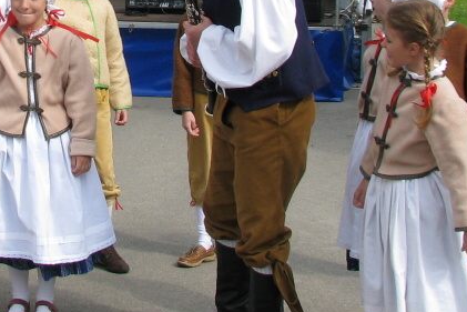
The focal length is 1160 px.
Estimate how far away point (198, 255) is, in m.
6.273
